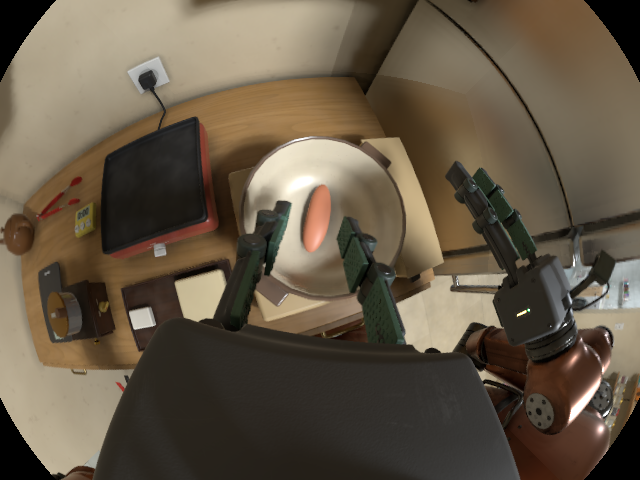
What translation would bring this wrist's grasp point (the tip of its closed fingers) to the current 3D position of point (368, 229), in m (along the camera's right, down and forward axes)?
(0.077, -0.009, 0.147)

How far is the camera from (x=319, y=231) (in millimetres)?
299

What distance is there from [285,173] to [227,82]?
15.01 inches

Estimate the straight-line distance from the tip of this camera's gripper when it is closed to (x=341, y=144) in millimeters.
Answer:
162

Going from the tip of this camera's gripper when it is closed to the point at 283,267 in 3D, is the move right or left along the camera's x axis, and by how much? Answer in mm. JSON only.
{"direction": "left", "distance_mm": 44}

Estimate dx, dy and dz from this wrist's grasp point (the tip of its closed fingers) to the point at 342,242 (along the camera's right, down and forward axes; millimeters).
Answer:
(22, 9, 5)

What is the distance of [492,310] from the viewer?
54.31 inches

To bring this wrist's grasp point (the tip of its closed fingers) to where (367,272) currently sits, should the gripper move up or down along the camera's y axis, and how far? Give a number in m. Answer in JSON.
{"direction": "down", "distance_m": 0.027}

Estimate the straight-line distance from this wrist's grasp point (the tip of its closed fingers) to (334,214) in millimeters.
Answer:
158

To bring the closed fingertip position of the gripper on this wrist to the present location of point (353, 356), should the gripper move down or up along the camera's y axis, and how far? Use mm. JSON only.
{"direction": "down", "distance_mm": 34}

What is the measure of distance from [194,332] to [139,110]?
65.7 cm

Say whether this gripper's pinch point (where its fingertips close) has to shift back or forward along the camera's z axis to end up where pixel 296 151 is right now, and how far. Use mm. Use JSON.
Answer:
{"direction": "forward", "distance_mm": 102}

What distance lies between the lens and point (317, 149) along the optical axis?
28.0 centimetres

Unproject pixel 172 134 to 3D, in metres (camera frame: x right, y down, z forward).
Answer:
(-0.291, -0.208, 0.319)

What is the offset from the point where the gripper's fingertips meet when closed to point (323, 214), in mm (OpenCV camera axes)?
(9, -29, 132)

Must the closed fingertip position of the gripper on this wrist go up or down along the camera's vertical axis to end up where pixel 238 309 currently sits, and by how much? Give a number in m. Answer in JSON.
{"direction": "down", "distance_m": 0.031}

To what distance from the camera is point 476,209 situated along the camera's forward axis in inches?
6.80

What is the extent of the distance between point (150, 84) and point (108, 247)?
36.0 centimetres

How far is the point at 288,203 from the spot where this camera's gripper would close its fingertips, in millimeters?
32

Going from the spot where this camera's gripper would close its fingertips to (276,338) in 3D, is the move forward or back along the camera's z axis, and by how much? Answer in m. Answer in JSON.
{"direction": "back", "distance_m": 0.121}
